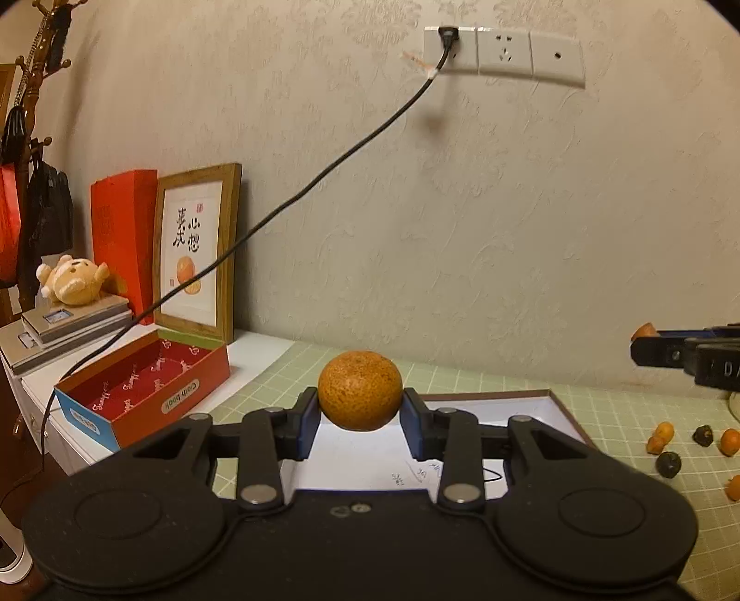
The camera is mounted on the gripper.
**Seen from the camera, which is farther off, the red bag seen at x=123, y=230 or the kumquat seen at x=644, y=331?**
red bag

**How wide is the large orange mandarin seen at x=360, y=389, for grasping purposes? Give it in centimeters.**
3.6

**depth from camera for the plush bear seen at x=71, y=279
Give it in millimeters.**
585

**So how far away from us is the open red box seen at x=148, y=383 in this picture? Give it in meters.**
0.476

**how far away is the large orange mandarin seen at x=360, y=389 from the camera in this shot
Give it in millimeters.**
136

